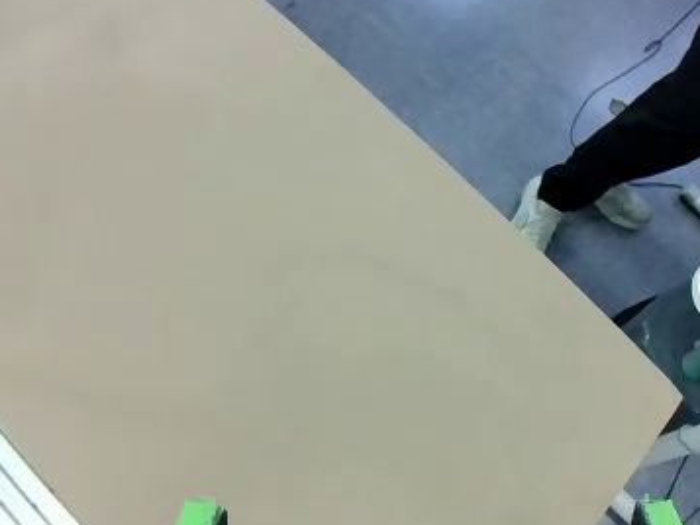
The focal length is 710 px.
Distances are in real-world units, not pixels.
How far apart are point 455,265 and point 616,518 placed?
1.19 meters

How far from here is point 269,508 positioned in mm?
679

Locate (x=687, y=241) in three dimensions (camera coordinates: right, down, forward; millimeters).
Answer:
(1062, -82, 2077)

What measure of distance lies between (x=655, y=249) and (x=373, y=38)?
3.574 ft

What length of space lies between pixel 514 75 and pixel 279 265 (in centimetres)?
165.1

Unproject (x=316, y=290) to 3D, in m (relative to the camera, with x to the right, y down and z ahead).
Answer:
(-0.037, 0.031, 0.787)

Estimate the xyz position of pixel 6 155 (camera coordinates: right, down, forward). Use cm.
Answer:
(-41.4, -13.5, 78.6)

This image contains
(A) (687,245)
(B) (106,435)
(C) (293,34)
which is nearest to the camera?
(B) (106,435)

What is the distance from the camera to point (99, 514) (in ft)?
2.11

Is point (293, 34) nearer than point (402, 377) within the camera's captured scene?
No

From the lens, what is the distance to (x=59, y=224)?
30.06 inches

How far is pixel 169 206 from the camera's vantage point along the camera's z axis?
79.7cm

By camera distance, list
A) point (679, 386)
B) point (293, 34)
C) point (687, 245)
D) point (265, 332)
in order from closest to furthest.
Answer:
point (265, 332) < point (293, 34) < point (679, 386) < point (687, 245)

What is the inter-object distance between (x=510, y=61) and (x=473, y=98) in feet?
0.78

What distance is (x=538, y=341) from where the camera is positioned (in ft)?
2.67

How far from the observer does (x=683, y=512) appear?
1.68m

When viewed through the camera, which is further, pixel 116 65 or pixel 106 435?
pixel 116 65

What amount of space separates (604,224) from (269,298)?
152.6 centimetres

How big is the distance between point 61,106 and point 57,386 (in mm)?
354

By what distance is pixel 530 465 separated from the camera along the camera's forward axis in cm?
74.4

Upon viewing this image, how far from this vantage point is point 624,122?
1.50m

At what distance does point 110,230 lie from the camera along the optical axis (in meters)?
0.77

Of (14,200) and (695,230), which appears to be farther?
(695,230)
